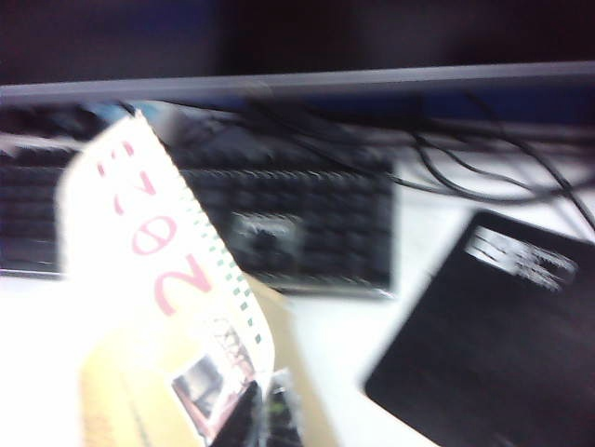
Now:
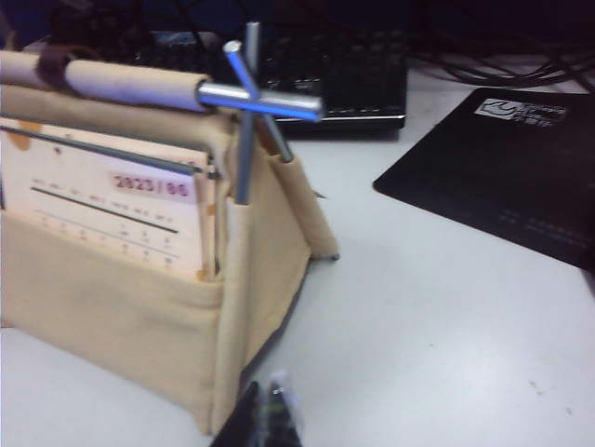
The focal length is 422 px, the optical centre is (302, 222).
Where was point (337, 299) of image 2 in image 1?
out of view
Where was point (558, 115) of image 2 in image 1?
[566, 274]
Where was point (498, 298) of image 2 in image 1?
out of view
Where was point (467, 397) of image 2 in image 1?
out of view
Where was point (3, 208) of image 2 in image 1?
out of view
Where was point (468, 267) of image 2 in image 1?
out of view
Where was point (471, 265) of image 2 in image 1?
out of view
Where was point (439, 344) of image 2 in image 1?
out of view
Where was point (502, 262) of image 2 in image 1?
out of view
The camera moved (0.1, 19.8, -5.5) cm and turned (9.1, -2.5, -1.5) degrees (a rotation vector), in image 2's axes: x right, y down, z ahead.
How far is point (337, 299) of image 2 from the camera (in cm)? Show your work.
Same point in image 1: out of view, so can't triangulate
Depth by eye: about 25.3 cm
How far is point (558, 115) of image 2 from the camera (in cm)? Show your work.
Same point in image 1: (566, 274)
Lens distortion: small
Without the rotation = (566, 274) rotated by (-9.1, 2.5, 1.5) degrees = (600, 354)
Disparity in y = 354 - 115 = 239 px
Pixels from centre = 354 - 222 = 132 px
Depth = (focal length * move down - pixels from centre * move ahead) / disparity = (422 * 19.8 - 132 * (-5.5)) / 239 = (8355.6 - (-726)) / 239 = 9081.6 / 239 = 38.0 cm
